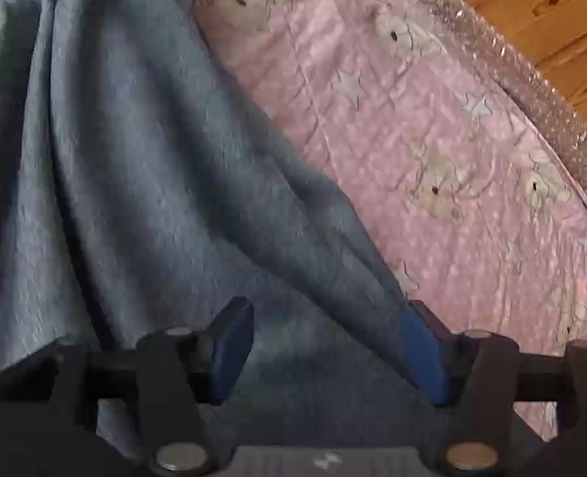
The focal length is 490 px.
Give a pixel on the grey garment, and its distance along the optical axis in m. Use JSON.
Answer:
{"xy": [31, 115], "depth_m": 0.178}

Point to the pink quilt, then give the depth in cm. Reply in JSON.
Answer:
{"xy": [456, 148], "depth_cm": 34.0}

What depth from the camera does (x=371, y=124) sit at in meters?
0.302

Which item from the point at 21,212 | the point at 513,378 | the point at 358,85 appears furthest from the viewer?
the point at 358,85

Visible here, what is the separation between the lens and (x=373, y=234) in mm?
277

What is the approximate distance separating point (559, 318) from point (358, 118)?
234 mm

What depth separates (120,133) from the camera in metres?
0.190

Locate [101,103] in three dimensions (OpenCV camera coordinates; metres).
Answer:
(-0.082, -0.055, 0.189)

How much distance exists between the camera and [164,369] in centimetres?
8.6

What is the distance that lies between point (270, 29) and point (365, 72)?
72 millimetres

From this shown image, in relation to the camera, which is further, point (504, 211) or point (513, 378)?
point (504, 211)

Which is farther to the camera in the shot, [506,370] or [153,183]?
[153,183]

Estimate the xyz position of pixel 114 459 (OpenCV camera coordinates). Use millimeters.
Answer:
(-25, 30, 59)

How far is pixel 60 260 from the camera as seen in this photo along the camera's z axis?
16.7 cm

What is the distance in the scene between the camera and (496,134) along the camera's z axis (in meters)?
0.375

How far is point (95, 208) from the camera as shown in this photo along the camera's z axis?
0.180 m

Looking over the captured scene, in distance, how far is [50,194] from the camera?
0.173 metres

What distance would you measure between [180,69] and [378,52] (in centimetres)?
17.3

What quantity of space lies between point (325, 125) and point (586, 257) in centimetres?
29.9
